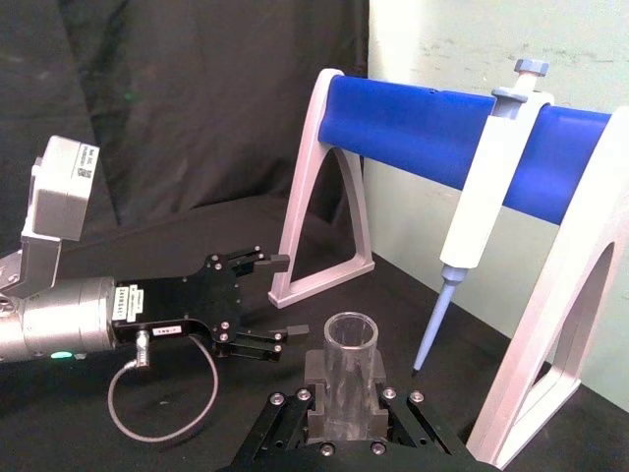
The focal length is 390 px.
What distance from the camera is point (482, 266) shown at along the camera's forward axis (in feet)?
2.714

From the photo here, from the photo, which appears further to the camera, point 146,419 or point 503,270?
point 503,270

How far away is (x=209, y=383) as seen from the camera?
0.388 m

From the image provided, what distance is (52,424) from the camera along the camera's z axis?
1.129 ft

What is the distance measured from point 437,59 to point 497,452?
70.6 centimetres

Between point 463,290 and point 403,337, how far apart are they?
496 millimetres

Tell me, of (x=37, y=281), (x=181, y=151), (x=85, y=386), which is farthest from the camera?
(x=181, y=151)

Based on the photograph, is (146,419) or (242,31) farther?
(242,31)

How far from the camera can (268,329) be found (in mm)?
462

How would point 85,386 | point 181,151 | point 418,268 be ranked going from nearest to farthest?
point 85,386 → point 181,151 → point 418,268

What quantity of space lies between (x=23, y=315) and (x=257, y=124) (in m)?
0.551

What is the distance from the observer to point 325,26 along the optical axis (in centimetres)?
71.0

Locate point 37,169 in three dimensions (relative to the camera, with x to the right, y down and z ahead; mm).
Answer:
(-139, -34, 193)

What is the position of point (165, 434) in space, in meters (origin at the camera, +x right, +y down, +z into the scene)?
(-0.131, 0.174, 0.339)

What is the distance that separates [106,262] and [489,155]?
0.563 m

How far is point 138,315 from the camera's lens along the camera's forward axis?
0.296m

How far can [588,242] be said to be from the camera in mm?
226

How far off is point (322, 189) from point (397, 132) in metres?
0.541

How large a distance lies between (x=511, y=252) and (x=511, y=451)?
510mm

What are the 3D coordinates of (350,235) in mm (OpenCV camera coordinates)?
(63, -2, 670)

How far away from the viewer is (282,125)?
0.760 m

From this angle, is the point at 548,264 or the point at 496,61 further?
the point at 496,61

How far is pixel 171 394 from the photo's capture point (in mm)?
374
